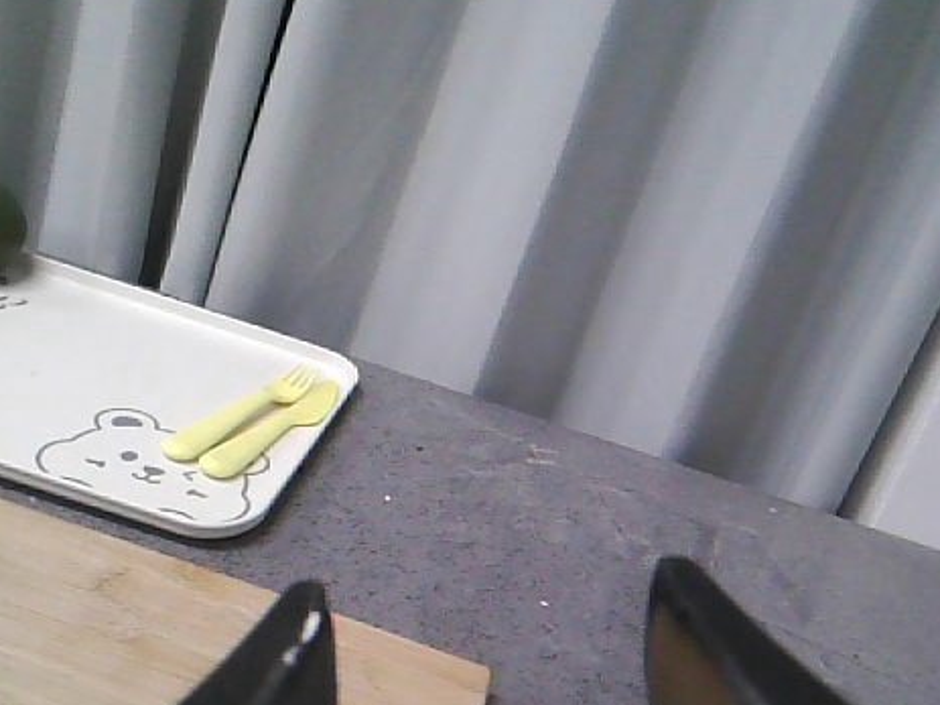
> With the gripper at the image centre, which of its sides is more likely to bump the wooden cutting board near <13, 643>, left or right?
left
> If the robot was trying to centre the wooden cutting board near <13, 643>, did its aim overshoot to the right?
yes
